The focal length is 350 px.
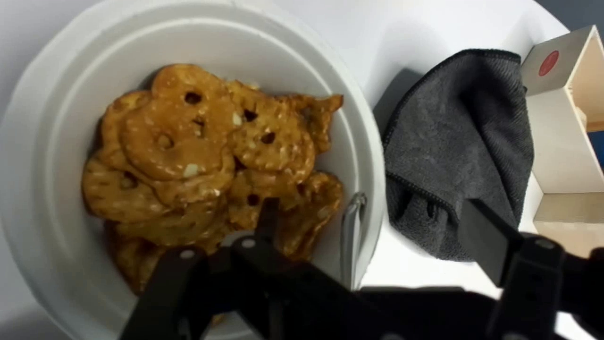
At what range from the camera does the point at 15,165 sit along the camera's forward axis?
0.326 ft

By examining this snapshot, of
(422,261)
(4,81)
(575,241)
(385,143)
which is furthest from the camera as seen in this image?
(575,241)

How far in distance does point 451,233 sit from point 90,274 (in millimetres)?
241

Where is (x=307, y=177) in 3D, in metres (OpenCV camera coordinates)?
(0.002, 0.003, 0.185)

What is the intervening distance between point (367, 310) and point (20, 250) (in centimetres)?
9.6

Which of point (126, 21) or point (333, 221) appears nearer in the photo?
point (126, 21)

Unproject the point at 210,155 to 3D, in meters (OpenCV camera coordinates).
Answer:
(-0.041, -0.007, 0.152)

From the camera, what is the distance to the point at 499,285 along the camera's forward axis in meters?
0.13

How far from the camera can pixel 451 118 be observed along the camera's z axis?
10.99 inches

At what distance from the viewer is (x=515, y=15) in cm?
40.7

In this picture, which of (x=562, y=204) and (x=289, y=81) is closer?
(x=289, y=81)

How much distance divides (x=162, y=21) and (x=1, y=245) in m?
0.11

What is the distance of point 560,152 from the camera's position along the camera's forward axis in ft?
1.18

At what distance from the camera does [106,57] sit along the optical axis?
12.5cm

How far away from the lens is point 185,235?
0.14 metres

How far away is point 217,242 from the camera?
16.1 centimetres

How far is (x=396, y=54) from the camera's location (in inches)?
11.20

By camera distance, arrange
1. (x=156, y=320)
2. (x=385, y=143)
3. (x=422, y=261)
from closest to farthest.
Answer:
(x=156, y=320), (x=385, y=143), (x=422, y=261)

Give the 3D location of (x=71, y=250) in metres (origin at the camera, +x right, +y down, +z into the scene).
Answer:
(-0.073, 0.025, 0.109)

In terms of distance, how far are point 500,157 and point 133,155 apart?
0.27 meters

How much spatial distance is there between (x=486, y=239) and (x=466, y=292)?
0.170ft

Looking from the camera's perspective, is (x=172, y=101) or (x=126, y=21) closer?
(x=126, y=21)

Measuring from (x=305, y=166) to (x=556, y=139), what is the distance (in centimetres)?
31.2
